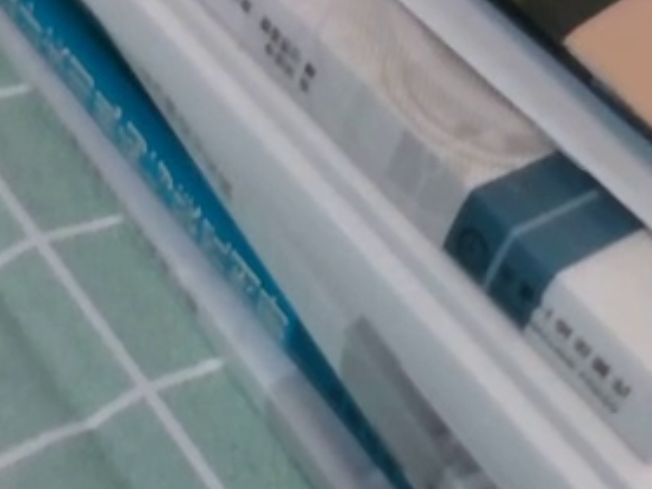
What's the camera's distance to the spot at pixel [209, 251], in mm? 302 millimetres
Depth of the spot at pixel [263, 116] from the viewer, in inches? 9.6 inches
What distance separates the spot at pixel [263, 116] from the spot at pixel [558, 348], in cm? 6.7 centimetres
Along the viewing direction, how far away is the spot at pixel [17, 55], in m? 0.343 metres
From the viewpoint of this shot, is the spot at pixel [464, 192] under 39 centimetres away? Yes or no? yes
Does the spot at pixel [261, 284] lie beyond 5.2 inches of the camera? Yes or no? yes
